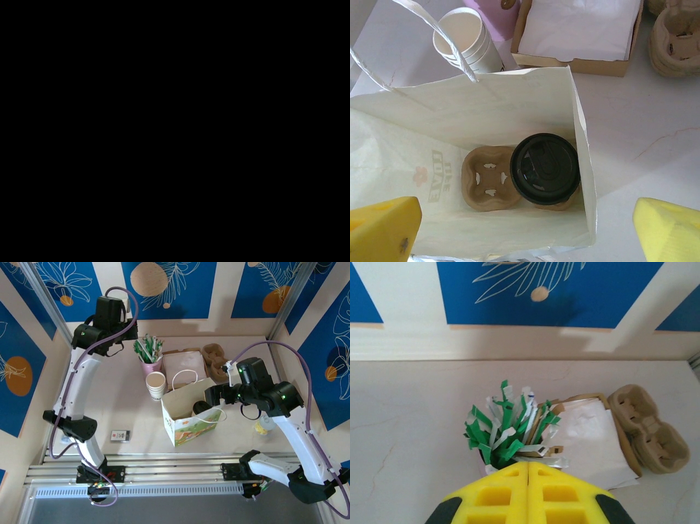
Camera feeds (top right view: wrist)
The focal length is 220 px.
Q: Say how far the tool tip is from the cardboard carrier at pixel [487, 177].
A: 31.6 cm
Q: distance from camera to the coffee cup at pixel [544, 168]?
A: 25.4 cm
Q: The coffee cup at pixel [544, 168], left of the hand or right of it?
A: right
